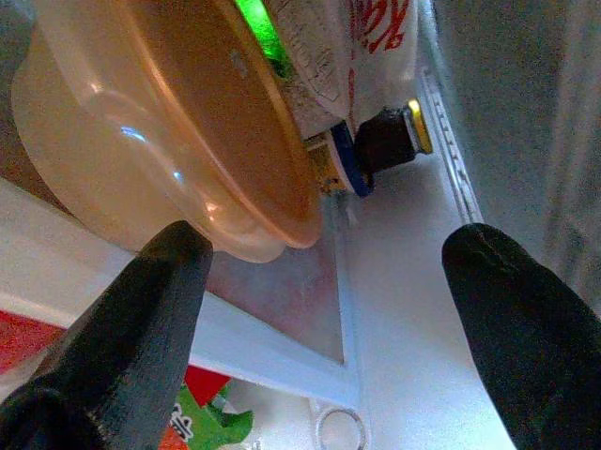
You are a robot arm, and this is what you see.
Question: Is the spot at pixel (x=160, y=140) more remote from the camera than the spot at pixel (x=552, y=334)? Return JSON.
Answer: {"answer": true}

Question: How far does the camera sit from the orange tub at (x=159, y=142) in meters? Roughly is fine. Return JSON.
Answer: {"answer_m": 0.09}

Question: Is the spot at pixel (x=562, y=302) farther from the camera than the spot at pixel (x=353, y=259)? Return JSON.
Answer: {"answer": false}

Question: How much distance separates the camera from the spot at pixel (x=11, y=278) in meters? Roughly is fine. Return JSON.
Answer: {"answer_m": 0.09}

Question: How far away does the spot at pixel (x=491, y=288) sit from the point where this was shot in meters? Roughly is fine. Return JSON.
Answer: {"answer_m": 0.08}

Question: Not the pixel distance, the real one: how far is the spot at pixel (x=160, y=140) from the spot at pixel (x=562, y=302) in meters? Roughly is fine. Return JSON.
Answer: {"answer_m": 0.09}

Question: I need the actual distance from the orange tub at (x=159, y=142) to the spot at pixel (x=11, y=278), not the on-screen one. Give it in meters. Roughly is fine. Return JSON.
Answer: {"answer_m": 0.05}

